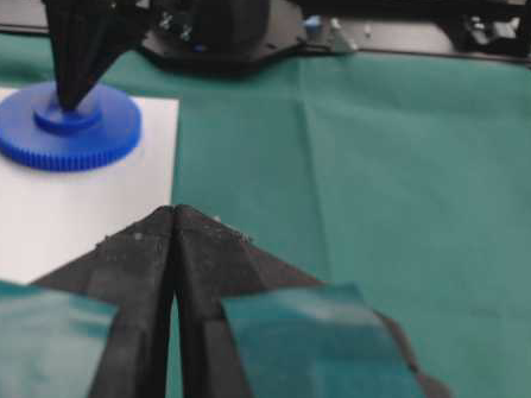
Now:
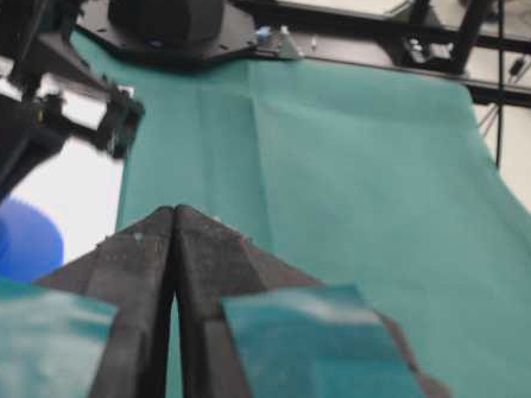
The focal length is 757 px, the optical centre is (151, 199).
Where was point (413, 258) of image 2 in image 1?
[483, 276]
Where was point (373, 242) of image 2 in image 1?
[438, 260]
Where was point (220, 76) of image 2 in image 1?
[268, 78]
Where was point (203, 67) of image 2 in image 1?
[251, 69]
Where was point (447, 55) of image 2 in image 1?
[512, 34]
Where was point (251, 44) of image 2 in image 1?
[300, 40]
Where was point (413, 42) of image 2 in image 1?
[475, 19]
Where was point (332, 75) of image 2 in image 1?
[387, 68]
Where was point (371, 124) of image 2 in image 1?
[431, 120]
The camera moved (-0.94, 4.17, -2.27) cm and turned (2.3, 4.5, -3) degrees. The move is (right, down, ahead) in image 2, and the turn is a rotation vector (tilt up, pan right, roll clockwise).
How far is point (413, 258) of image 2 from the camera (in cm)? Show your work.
In image 1: (483, 276)
Lens distortion: small
With the camera's turn undone = (483, 276) rotated by (-2.3, -4.5, 3) degrees = (411, 319)
Parallax in y = 319 - 258 = 61 px
Pixels from centre = 319 - 199 = 120 px
Depth = (focal length * move down - pixels from centre * move ahead) / parallax = (757 * 4.17 - 120 * (-2.27)) / 61 = (3156.69 - (-272.4)) / 61 = 3429.09 / 61 = 56.2 cm
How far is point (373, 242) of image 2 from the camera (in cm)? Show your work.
In image 1: (438, 260)
Lens distortion: small
With the camera's turn undone = (438, 260) rotated by (-2.3, -4.5, 3) degrees = (369, 302)
Parallax in y = 302 - 242 = 60 px
Pixels from centre = 302 - 199 = 103 px
Depth = (focal length * move down - pixels from centre * move ahead) / parallax = (757 * 4.17 - 103 * (-2.27)) / 60 = (3156.69 - (-233.81)) / 60 = 3390.5 / 60 = 56.5 cm
